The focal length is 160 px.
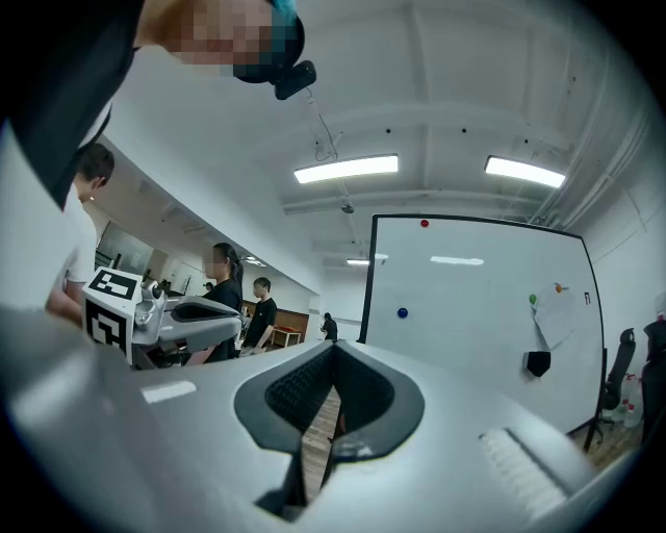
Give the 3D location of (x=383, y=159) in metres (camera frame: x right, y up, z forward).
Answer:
(0.512, 1.106, 1.433)

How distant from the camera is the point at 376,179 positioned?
8.498ft

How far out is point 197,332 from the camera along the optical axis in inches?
5.32

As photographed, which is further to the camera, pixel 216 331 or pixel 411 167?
pixel 411 167

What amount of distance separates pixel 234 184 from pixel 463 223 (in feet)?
10.386

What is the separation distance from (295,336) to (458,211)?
19.191 feet

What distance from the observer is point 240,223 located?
2.639 m

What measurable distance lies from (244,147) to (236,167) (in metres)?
0.414

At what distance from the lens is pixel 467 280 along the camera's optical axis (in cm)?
43.7

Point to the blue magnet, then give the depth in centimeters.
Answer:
(404,312), 45.8 centimeters

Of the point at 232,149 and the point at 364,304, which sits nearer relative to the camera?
the point at 364,304

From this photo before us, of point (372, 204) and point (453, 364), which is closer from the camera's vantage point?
point (453, 364)

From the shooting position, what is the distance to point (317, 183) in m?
2.853

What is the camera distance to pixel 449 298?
0.436 meters

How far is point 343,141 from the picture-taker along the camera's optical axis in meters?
2.040

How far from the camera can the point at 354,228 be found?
3.750m

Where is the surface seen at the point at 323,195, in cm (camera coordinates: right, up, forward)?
(-23.9, 145.3, 310.1)

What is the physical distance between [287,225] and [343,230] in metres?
1.456
